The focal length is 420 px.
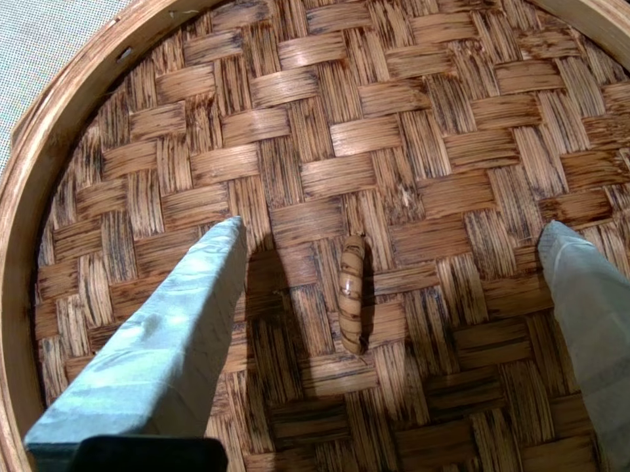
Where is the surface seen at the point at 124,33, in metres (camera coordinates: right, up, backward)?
(-0.068, 0.073, -0.159)

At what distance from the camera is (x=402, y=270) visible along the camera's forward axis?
0.446 ft

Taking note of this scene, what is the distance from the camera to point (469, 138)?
13.9 centimetres

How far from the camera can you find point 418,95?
0.472ft

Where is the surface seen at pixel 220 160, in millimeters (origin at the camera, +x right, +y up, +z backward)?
(-32, 26, -152)

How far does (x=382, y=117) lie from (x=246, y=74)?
0.052 meters

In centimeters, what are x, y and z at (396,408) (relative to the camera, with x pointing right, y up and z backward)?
(2.6, -5.5, -13.2)

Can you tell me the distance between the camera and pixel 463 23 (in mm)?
147

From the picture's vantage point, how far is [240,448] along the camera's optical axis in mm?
139

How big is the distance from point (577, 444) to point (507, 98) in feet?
0.380

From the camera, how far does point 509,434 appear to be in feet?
0.415

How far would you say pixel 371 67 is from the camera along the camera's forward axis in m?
0.148

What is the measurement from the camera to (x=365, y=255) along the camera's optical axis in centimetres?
13.8

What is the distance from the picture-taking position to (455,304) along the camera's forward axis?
133 mm

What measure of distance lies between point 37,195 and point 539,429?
0.623 ft

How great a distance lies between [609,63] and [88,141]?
193mm

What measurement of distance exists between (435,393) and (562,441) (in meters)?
0.042

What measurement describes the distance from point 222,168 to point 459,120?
83 mm
